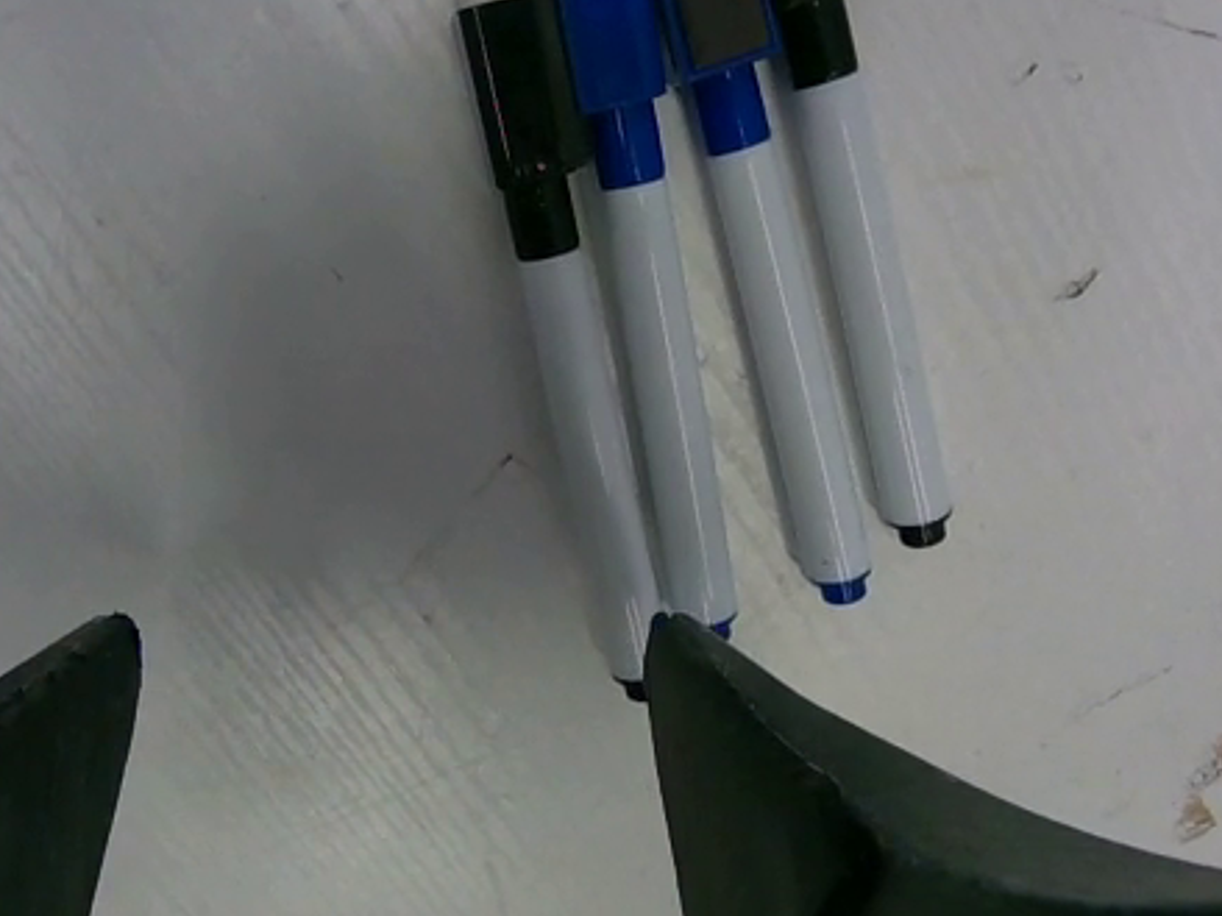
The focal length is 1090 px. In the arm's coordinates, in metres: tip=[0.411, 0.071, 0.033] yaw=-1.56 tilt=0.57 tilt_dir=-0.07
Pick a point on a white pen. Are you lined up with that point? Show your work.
White pen: at (533, 126)
Going straight down, the gripper lands at: (403, 583)
Gap right in the picture ~ 0.017 m
Gap up in the picture ~ 0.068 m
Picture right, in the arm's axes = (cos(yaw), sin(yaw)) = (cos(-1.56), sin(-1.56)) = (0.011, -1.000)
Picture up, in the arm's axes = (-sin(yaw), cos(yaw)) = (1.000, 0.011)
Move = gap right * picture right + gap up * picture up = 0.017 * (0.011, -1.000) + 0.068 * (1.000, 0.011) = (0.068, -0.016) m
New position = tip + move = (0.411, 0.071) + (0.068, -0.016) = (0.479, 0.055) m
Distance to move = sqrt(0.068**2 + (-0.016)**2) = 0.070 m
Lined up (within 0.02 m)? 0.070 >= 0.02, so no
